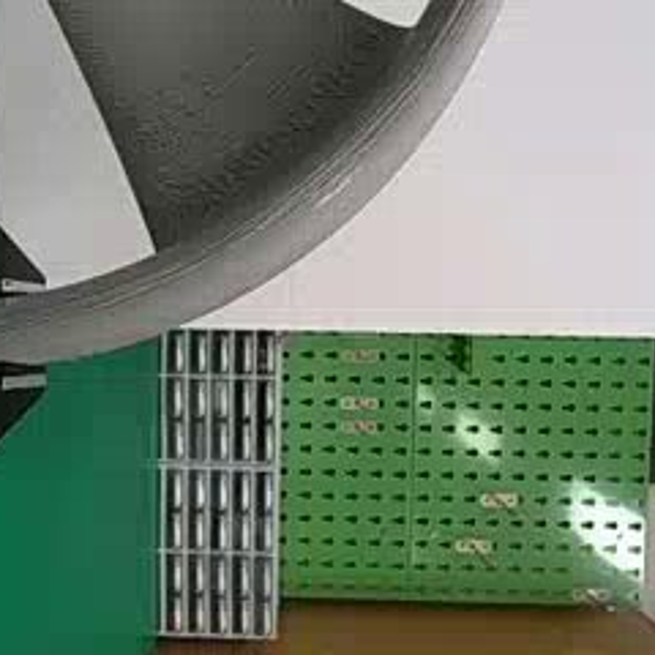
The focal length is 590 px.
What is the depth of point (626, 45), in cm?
34.4
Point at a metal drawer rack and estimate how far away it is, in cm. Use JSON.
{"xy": [219, 478], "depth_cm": 108.7}
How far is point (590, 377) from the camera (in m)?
1.207
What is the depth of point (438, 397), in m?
1.226
